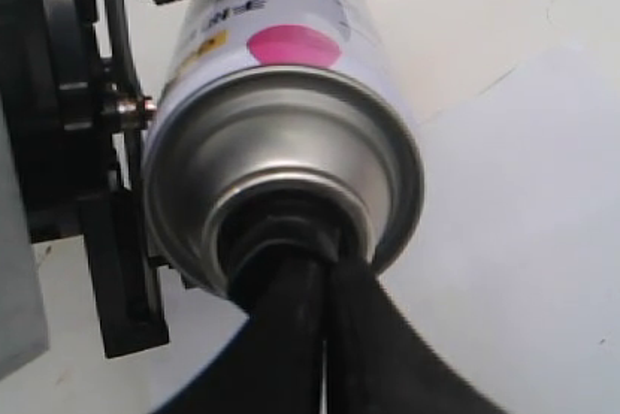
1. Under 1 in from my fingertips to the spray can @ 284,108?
No
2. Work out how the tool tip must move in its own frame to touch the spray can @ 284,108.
Left: 0.3 in / up: 1.2 in / forward: 1.3 in
